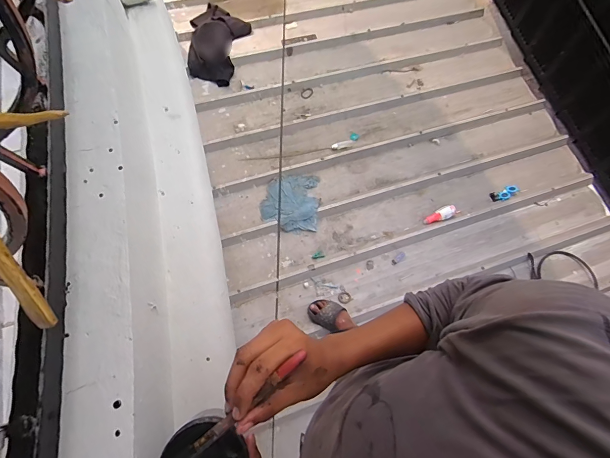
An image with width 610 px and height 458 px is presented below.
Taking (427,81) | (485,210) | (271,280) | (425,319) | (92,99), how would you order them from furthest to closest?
(427,81) > (485,210) > (271,280) > (92,99) > (425,319)

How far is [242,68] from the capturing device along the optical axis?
1.926 meters

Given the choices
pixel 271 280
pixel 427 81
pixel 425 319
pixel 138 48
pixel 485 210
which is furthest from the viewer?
pixel 427 81

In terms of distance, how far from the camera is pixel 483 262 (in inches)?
64.80

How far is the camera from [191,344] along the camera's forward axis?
494 millimetres

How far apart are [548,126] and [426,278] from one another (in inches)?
46.59

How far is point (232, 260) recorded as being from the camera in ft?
5.088

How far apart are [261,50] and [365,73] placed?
591mm

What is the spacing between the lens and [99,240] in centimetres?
42.7

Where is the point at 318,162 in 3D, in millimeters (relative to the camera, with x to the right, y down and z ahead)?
(66, -331, 1720)

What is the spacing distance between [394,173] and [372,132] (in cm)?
24.0

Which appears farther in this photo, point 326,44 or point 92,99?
point 326,44

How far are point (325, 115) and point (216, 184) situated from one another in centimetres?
68.2

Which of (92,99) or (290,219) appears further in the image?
(290,219)

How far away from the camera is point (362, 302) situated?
151.3cm

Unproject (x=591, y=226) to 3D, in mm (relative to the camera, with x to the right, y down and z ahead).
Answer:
(1531, -12, 1861)

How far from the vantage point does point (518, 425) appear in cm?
19.1

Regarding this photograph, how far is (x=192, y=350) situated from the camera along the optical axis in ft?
1.610

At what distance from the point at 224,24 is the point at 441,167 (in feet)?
4.662

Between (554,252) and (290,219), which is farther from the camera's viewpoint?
(554,252)

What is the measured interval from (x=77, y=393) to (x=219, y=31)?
200.7 centimetres

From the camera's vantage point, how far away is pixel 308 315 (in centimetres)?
146.7

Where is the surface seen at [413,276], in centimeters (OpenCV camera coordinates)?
(50.5, 21.9, 161.2)
